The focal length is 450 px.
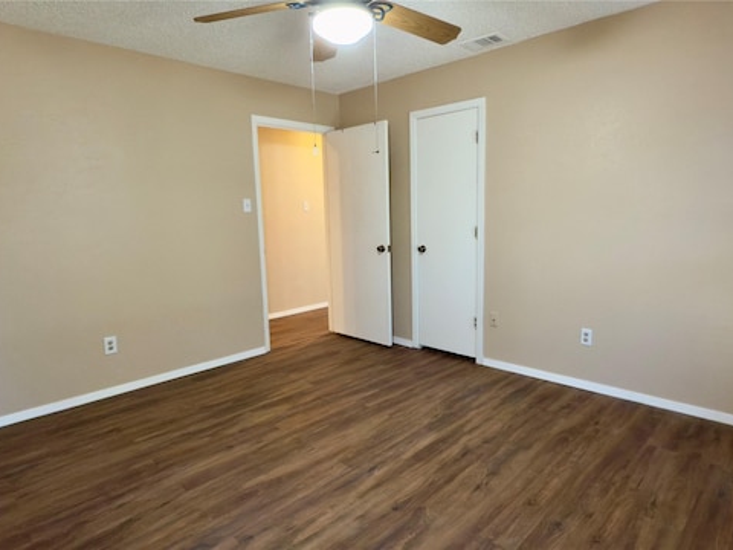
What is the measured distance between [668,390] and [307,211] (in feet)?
14.3

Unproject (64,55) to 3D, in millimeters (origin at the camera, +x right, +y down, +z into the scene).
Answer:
(-1938, -1411, 2980)

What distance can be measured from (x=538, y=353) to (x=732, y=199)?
1.57 meters

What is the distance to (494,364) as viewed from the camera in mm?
3680

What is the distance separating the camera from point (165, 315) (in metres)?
3.58

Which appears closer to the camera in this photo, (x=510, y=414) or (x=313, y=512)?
(x=313, y=512)

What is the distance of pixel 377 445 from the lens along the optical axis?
2.54 meters

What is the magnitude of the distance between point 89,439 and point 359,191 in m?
2.84

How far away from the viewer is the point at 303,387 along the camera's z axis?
3411 mm

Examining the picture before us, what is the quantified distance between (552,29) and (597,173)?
1006mm

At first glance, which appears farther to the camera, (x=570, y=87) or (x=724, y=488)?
(x=570, y=87)

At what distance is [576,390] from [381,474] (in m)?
1.70

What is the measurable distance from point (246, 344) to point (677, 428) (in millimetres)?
3271

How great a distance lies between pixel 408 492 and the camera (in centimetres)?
211

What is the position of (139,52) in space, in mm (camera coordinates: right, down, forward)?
(-1611, -1583, 3281)

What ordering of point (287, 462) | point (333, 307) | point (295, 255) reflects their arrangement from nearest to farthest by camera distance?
point (287, 462) < point (333, 307) < point (295, 255)

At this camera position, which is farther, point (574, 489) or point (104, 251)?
point (104, 251)

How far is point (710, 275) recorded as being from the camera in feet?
8.45

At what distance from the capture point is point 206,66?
361 cm

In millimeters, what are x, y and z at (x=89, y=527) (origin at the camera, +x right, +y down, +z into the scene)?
(-1179, 1078, 1971)

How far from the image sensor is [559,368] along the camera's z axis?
3312mm

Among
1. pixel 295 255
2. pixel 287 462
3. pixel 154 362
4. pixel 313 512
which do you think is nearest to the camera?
pixel 313 512

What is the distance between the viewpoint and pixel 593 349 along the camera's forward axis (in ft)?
10.2
